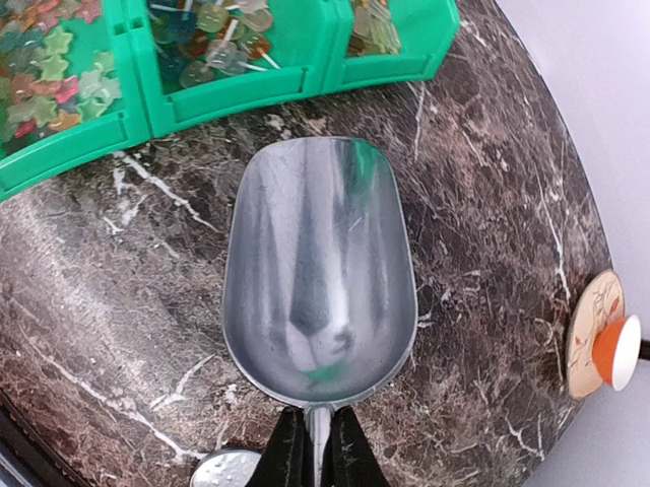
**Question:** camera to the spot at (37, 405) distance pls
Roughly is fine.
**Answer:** approximately 0.20 m

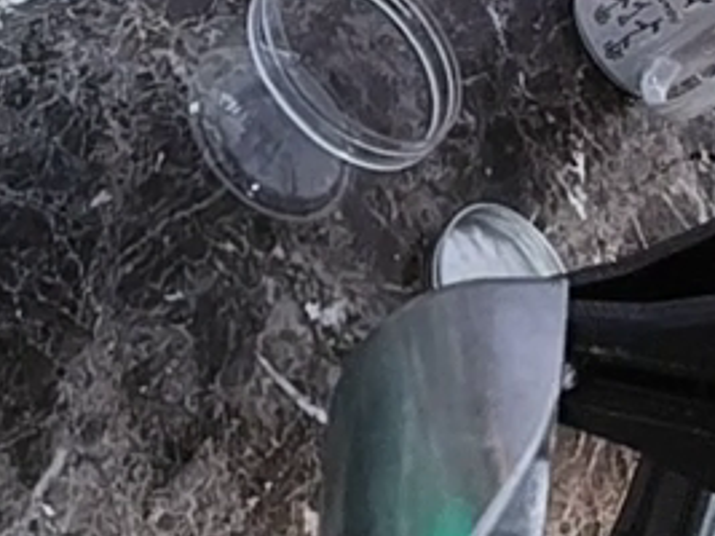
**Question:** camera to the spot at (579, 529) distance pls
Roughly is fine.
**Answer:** approximately 0.38 m

